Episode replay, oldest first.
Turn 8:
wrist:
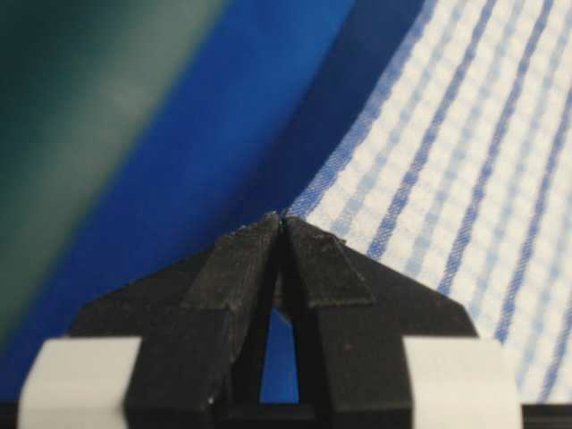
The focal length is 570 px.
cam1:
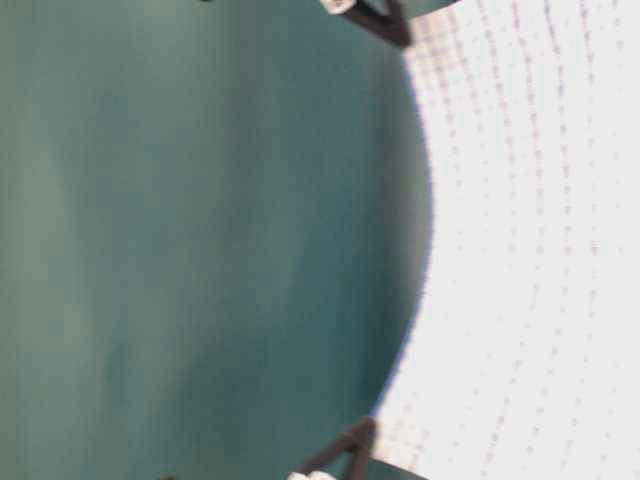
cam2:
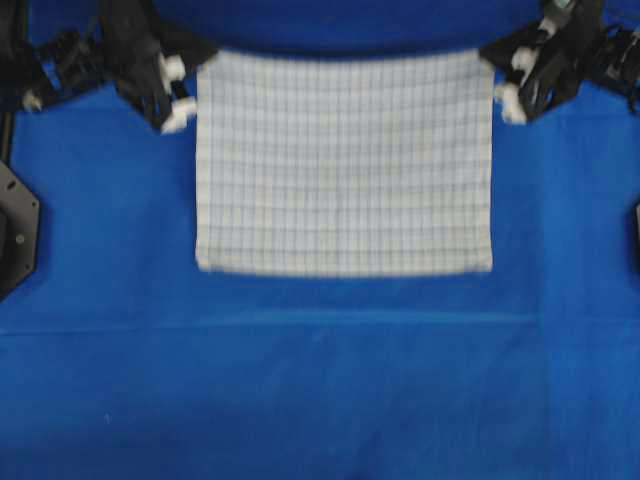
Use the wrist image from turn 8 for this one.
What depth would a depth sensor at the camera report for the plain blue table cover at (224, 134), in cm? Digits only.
29.6
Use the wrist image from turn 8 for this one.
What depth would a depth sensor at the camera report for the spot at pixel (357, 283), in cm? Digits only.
10.4
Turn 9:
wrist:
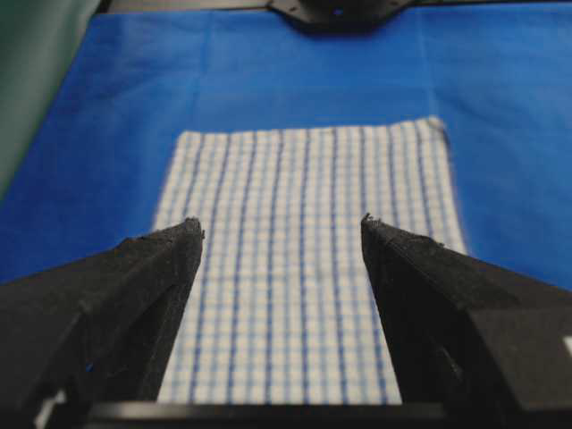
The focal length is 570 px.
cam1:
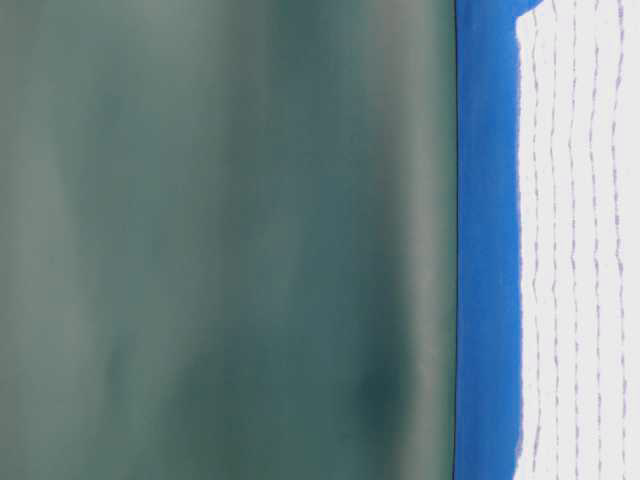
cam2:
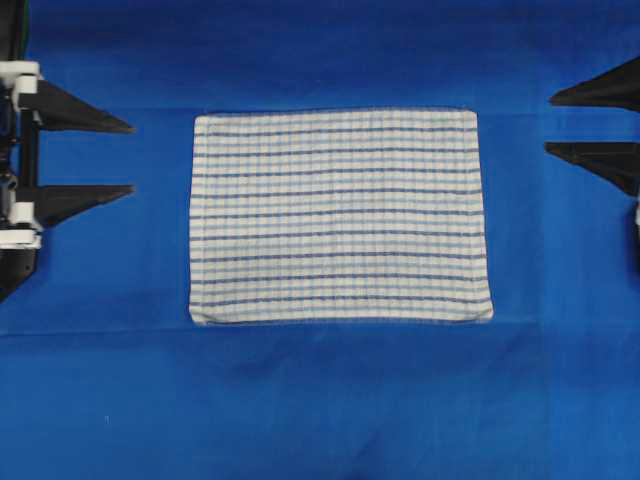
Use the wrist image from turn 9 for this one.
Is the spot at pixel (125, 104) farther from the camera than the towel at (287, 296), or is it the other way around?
spot at pixel (125, 104)
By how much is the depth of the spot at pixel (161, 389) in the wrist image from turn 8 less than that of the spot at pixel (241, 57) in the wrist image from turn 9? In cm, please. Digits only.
59.7
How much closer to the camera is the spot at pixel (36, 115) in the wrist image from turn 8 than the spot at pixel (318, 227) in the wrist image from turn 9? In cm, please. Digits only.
20.8
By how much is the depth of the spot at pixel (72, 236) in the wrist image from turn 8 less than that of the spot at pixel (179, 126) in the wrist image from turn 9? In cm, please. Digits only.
32.3
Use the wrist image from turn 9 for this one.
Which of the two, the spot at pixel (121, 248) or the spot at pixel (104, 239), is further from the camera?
spot at pixel (104, 239)
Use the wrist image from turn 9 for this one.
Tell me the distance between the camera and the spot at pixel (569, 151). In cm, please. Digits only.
52.2
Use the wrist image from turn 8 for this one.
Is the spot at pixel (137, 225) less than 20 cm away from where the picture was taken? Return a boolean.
false
